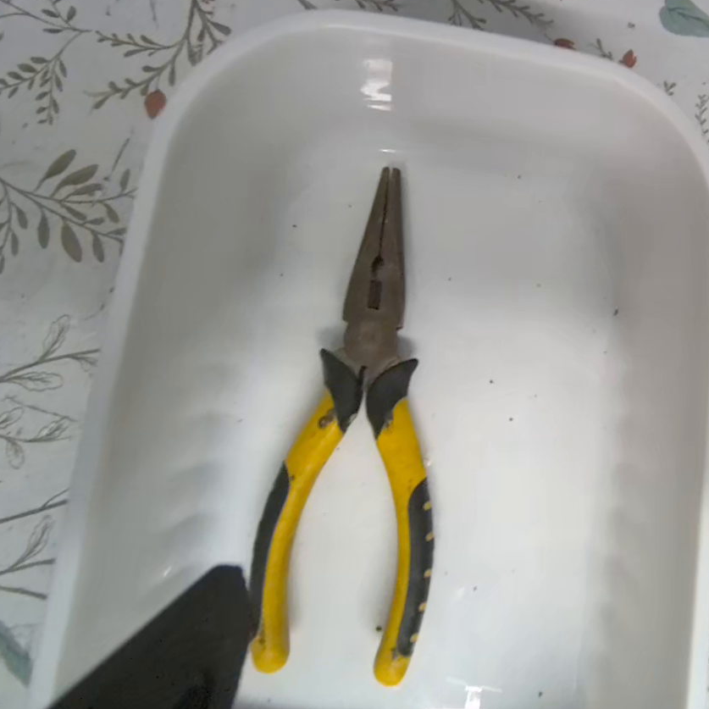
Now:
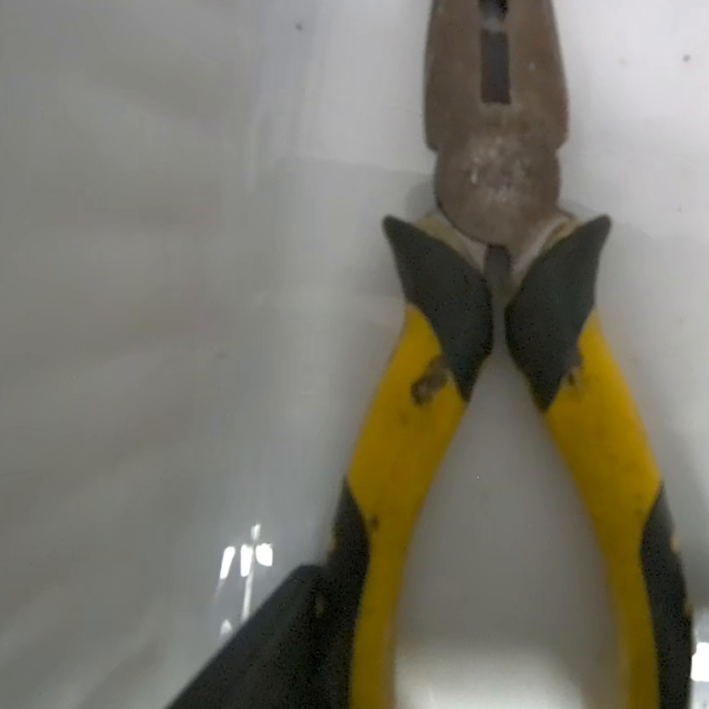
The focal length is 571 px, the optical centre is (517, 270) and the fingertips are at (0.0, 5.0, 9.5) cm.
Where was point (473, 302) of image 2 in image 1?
[352, 389]
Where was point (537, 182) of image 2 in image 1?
[386, 342]
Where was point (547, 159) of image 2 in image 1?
[392, 333]
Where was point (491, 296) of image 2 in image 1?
[361, 387]
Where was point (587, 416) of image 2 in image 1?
[392, 442]
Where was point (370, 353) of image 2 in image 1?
[305, 409]
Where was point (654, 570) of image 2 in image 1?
[414, 516]
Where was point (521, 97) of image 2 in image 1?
[384, 307]
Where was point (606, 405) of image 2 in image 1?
[402, 438]
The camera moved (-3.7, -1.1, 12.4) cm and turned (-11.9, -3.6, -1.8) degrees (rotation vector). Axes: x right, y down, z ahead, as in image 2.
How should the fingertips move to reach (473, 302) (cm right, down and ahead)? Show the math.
In image 1: (352, 389)
Lens distortion: small, but non-square pixels can throw off triangulation
Depth by eye ≈ 8.0 cm
Right of the camera = (x - centre x) × depth / focal length = (473 - 517) × 8.0 / 571 = -0.6 cm
Down from the camera = (y - centre y) × depth / focal length = (302 - 270) × 8.0 / 571 = 0.4 cm
From the fingertips = (right, down, depth) - fingertips = (-0.6, 0.4, 8.0) - (0.0, 5.0, 9.5) = (-0.6, -4.6, -1.5) cm
Between the fingers? no
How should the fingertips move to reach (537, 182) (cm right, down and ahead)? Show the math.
In image 1: (386, 342)
Lens distortion: small
Without the rotation = (386, 342) rotated by (11.9, 3.6, 1.8) degrees = (424, 219)
Disparity in x = 424 - 537 = -113 px
Pixels from centre = 424 - 517 = -93 px
Depth = (focal length × move right - pixels from centre × move ahead) / disparity = (571 × (-3.7) - (-93) × 12.4) / (-113) = (-2112.7 - (-1153.2)) / (-113) = -959.5 / (-113) = 8.5 cm
Right of the camera = (x - centre x) × depth / focal length = (537 - 517) × 8.5 / 571 = 0.3 cm
Down from the camera = (y - centre y) × depth / focal length = (182 - 270) × 8.5 / 571 = -1.3 cm
From the fingertips = (right, down, depth) - fingertips = (0.3, -1.3, 8.5) - (0.0, 5.0, 9.5) = (0.3, -6.3, -1.0) cm
Between the fingers? no
